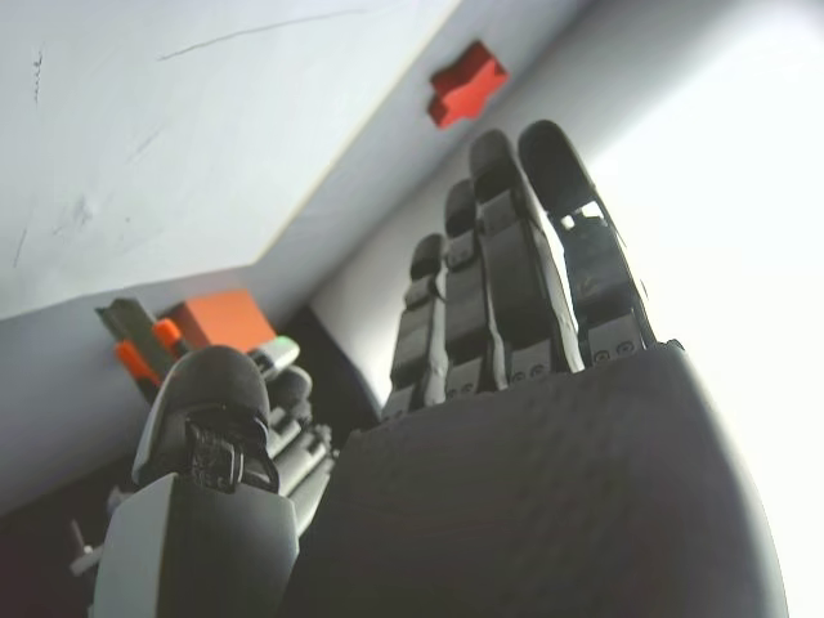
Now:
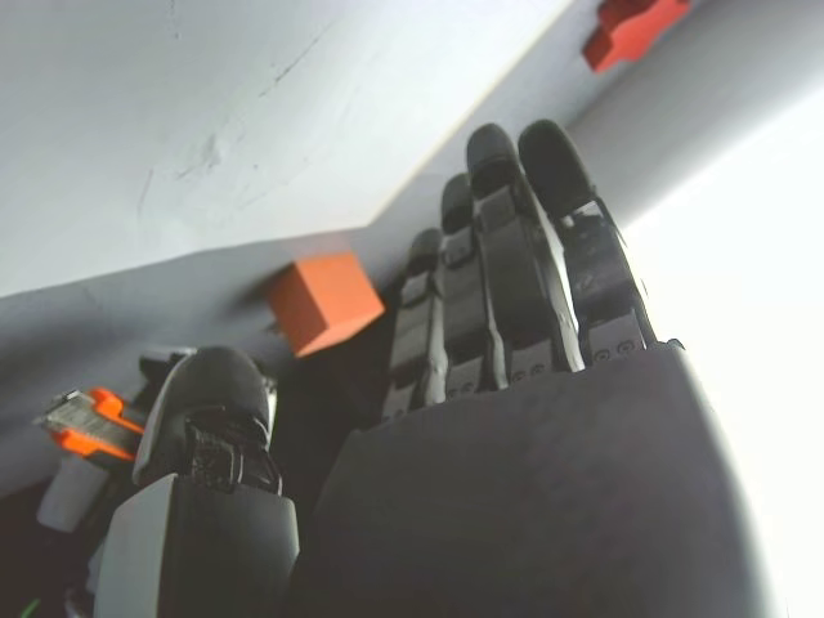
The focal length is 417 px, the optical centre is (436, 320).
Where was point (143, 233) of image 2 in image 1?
[20, 284]
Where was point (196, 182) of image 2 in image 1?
[70, 236]
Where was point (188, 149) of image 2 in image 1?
[60, 210]
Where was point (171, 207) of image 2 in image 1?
[47, 260]
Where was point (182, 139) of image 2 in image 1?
[53, 202]
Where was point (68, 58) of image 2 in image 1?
out of view
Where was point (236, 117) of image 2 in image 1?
[104, 181]
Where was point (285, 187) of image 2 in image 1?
[161, 234]
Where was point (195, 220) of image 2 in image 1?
[72, 269]
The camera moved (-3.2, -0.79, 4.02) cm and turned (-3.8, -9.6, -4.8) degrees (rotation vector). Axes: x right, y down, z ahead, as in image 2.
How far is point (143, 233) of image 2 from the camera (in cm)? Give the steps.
Same point in image 1: (20, 284)
Lens distortion: too large to triangulate
Estimated depth: about 18.4 cm
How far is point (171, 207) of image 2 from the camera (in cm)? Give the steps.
Same point in image 1: (47, 260)
Lens distortion: small
Without the rotation = (47, 260) rotated by (3.8, 9.6, 4.8) degrees = (163, 215)
Shift in x = 163 - 171 = -8 px, too small to triangulate
Estimated depth: about 17.9 cm
